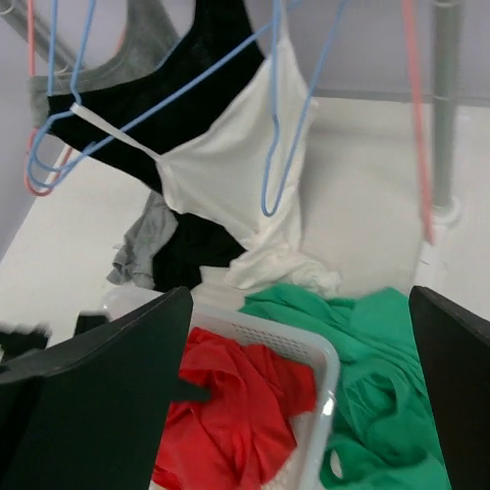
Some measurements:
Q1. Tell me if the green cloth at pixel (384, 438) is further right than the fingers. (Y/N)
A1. Y

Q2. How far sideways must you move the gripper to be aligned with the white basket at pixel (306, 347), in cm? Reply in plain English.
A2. The lateral move that lines the hand up with the white basket at pixel (306, 347) is 0.7 cm right.

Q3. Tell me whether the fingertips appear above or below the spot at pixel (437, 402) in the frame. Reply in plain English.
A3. The fingertips appear above the spot at pixel (437, 402) in the frame.

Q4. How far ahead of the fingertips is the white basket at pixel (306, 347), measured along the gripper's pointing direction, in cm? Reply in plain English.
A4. The fingertips would come level with the white basket at pixel (306, 347) after a forward move of 13.6 cm.

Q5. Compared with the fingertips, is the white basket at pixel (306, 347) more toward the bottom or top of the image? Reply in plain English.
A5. The white basket at pixel (306, 347) is nearer the bottom of the image than the fingertips.

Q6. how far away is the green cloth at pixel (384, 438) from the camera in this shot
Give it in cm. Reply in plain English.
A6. The image puts the green cloth at pixel (384, 438) at a depth of 45.3 cm.

